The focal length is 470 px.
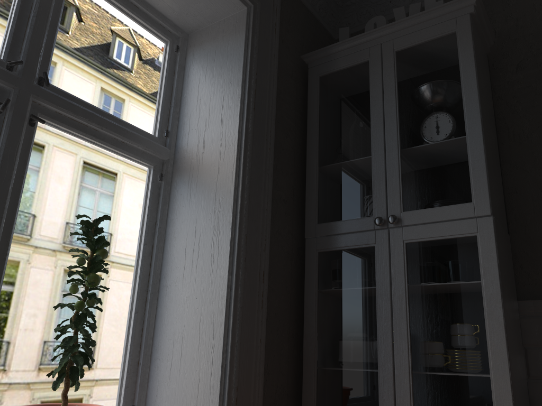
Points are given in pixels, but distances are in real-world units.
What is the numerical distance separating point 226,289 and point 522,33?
1.85 m

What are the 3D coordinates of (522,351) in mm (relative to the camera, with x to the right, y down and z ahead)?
(895, 576, 1813)

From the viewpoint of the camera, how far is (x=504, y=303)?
1634 millimetres

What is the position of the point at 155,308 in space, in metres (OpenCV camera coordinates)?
(-0.55, 0.43, 1.90)

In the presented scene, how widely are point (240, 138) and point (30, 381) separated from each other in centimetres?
442

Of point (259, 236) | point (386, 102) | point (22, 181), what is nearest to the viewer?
point (22, 181)

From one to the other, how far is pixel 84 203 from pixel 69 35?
2.13 m

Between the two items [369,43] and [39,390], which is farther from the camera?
[39,390]

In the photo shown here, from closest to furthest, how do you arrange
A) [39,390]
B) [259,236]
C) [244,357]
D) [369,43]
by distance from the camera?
[244,357] < [259,236] < [369,43] < [39,390]

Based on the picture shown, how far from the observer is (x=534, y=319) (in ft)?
6.10

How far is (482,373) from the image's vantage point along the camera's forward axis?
159cm

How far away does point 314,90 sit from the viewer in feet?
7.70

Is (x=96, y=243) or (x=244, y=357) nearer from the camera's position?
(x=96, y=243)

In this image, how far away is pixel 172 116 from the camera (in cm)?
215

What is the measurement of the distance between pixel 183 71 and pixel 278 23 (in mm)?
511

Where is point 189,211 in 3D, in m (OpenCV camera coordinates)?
(-0.43, 0.04, 1.95)

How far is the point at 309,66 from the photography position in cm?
241

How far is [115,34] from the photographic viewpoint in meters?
6.49

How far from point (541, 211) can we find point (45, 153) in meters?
5.19

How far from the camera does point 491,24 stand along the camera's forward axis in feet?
7.75

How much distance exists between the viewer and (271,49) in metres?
2.19

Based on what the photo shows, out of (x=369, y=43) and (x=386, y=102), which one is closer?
(x=386, y=102)

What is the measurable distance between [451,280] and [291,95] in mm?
1183
